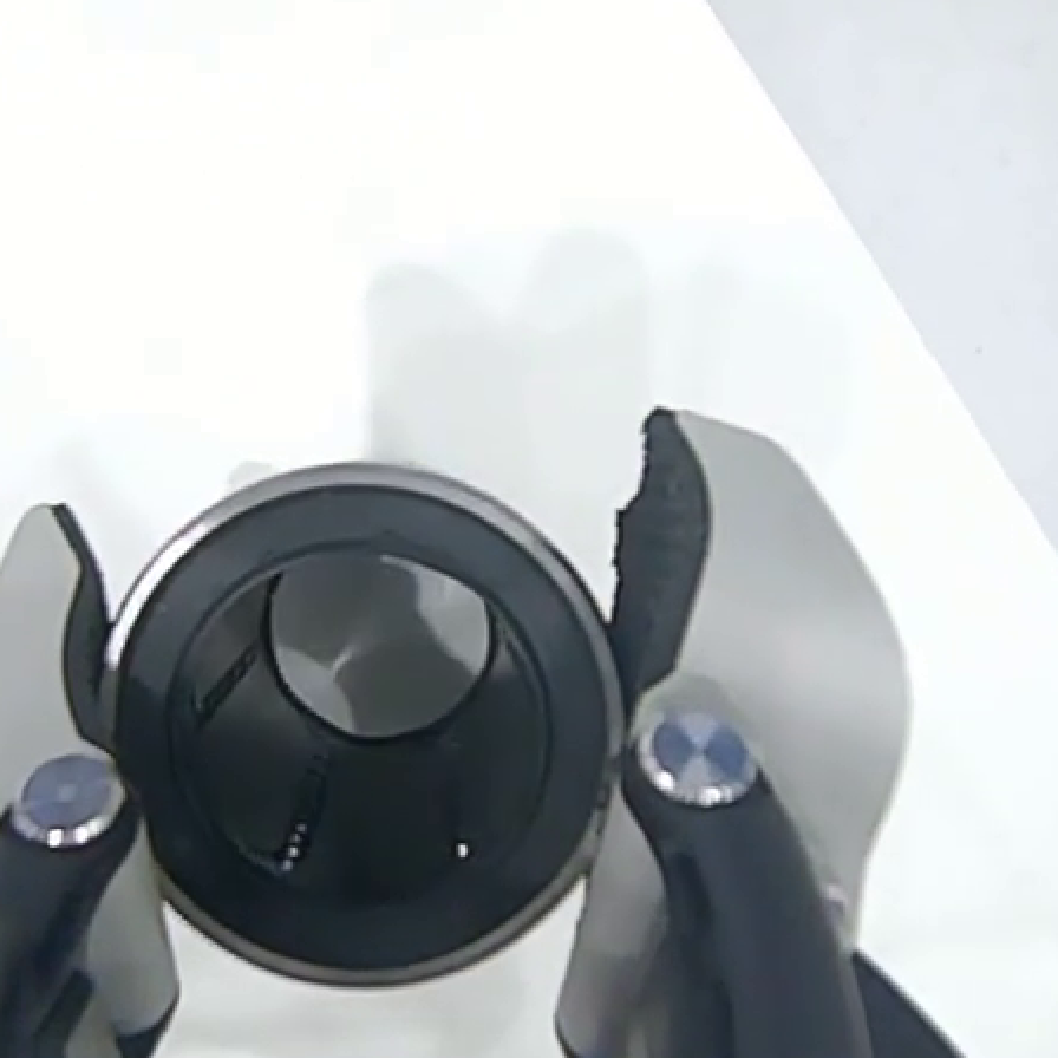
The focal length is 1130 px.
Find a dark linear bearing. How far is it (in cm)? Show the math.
Position in the image: (336, 853)
Edge pixels: (276, 478), (466, 964)
Size in the image = sqrt((466 - 276)**2 + (964 - 478)**2) = 522 px
True size ~ 5.1 cm
Distance = focal length * true size / size in the image = 1130 * 5.1 / 522 = 11.0 cm
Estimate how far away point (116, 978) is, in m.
0.09
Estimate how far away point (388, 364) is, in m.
0.17
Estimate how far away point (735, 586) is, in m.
0.09
